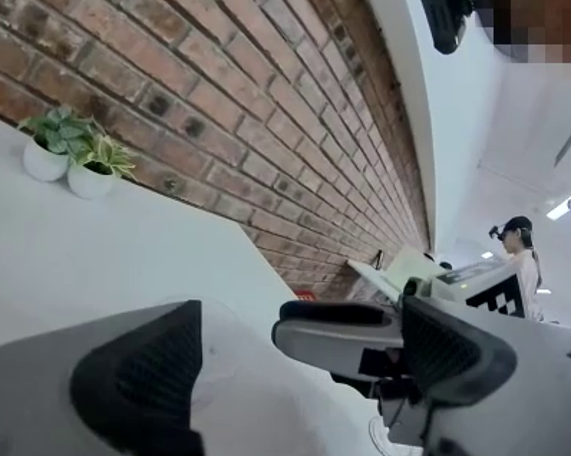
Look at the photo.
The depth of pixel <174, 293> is 22.9 centimetres.
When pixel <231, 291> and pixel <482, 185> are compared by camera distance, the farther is pixel <482, 185>.
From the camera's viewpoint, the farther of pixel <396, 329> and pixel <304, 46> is pixel <304, 46>.
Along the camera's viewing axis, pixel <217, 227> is 46.0 centimetres out.
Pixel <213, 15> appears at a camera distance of 26.2 centimetres.
